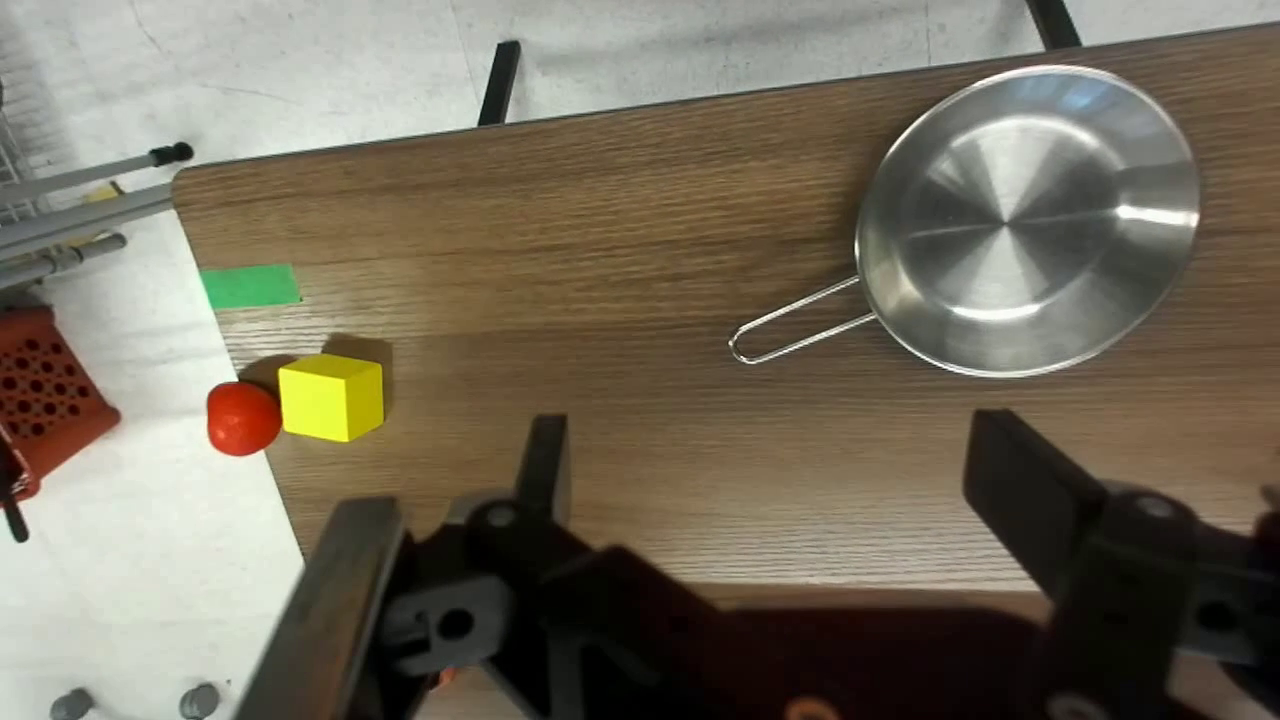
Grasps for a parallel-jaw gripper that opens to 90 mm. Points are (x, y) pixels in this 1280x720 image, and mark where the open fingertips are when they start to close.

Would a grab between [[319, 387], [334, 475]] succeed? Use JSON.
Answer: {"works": false, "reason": "finger_hits_object"}

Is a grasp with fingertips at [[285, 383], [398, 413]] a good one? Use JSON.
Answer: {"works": true}

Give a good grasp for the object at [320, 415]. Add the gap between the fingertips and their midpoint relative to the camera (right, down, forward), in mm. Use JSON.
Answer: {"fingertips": [[353, 333], [361, 446]], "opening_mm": 73, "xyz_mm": [-162, 19, 423]}

